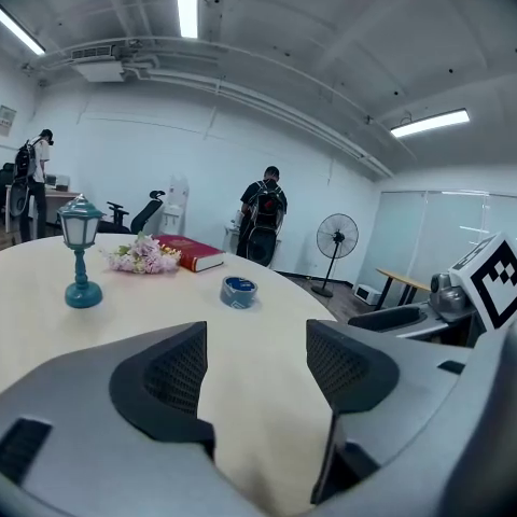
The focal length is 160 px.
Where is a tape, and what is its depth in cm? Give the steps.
Position in the image: (238, 292)
Edge pixels: (221, 287), (253, 298)
Size in the image = √((253 - 221)² + (298 - 287)²) = 34 px
Real size ≈ 8.4 cm
Distance = focal length · real size / size in the image = 160 · 8.4 / 34 = 39.5 cm
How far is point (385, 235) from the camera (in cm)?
312.3
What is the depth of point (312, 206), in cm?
318.0
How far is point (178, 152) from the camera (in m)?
2.385
